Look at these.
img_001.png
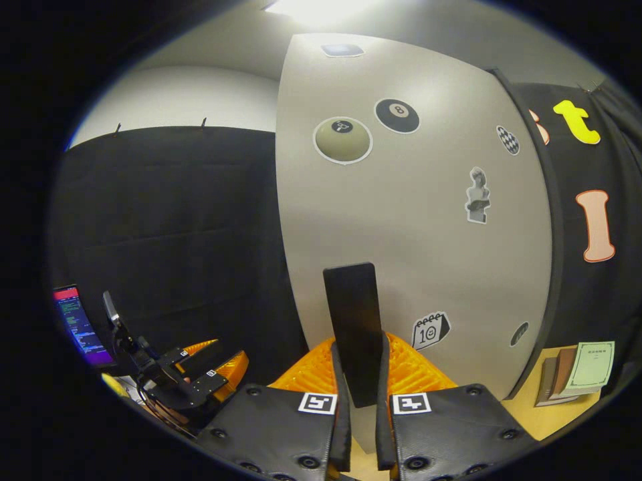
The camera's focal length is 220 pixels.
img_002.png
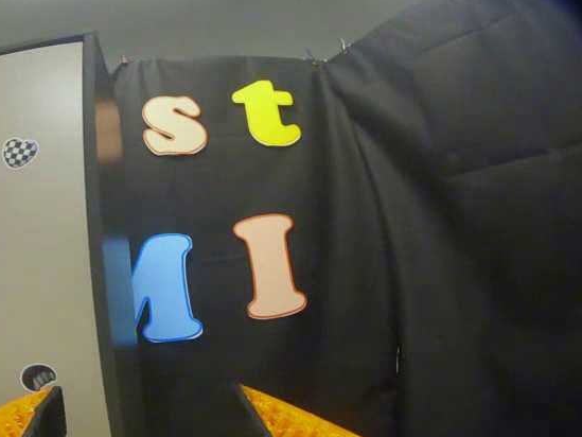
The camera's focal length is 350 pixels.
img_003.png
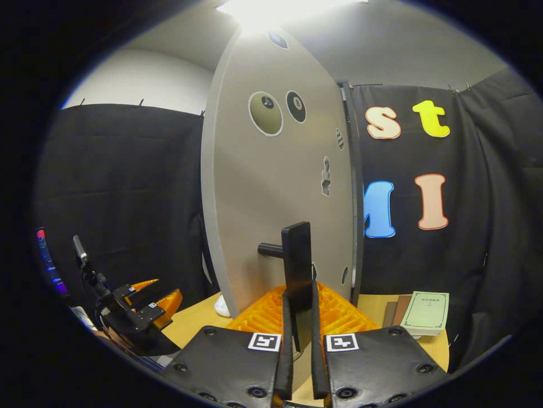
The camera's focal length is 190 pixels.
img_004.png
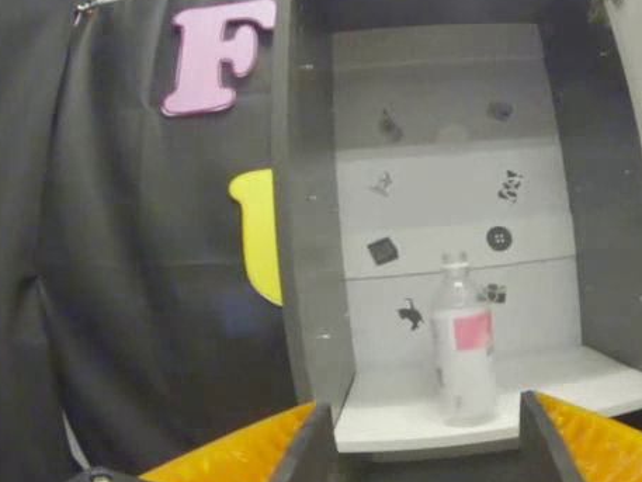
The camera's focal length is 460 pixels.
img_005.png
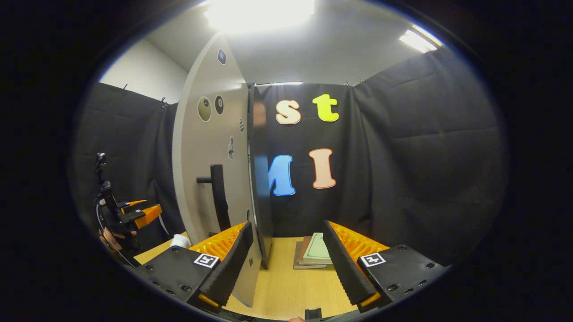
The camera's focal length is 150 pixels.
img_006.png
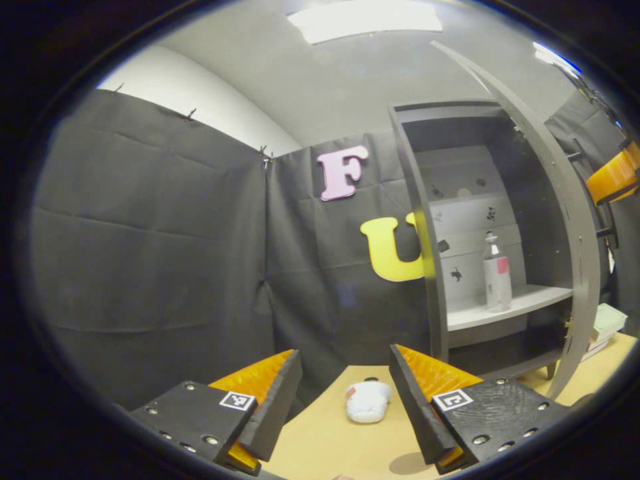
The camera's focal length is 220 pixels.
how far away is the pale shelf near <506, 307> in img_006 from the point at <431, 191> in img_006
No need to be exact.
~54 cm.
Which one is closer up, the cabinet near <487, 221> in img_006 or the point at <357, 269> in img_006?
The cabinet near <487, 221> in img_006.
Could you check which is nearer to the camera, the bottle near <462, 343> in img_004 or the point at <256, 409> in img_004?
The bottle near <462, 343> in img_004.
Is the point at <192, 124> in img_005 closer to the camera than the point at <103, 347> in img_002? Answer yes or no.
Yes.
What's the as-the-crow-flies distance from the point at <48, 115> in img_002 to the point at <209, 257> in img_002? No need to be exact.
~56 cm.
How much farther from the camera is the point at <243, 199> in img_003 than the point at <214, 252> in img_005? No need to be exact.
5 cm.
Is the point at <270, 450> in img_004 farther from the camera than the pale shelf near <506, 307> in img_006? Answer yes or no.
No.
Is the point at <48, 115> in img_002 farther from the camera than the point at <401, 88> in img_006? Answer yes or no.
No.
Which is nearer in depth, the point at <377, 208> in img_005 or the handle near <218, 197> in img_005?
The handle near <218, 197> in img_005.
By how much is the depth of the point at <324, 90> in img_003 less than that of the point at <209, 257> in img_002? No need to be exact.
53 cm.
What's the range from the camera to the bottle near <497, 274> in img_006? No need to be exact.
~35 cm.
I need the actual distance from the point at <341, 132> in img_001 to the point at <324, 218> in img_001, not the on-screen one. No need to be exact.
~8 cm.
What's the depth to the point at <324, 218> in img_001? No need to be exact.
~15 cm.
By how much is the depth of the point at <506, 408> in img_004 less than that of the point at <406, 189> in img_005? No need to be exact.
11 cm.
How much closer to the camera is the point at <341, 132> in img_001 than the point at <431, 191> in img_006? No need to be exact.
56 cm.
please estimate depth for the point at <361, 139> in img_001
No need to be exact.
~15 cm.
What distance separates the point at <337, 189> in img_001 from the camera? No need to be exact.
~15 cm.
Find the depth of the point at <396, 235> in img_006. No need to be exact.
~92 cm.
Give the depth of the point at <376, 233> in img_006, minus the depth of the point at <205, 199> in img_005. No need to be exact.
76 cm.
